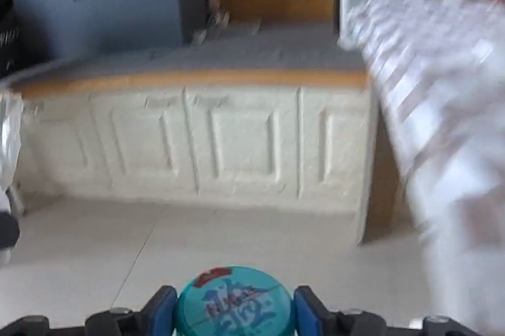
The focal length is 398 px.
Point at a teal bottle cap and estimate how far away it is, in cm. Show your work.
Pixel: (236, 323)
Edges: (175, 324), (294, 324)
Apparent size = 294 - 175 = 119 px
Actual size ≈ 3.8 cm
Distance from the camera = focal length × actual size / apparent size = 398 × 3.8 / 119 = 12.7 cm
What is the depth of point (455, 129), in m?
0.213
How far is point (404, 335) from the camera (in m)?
0.088
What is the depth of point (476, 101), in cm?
24.9
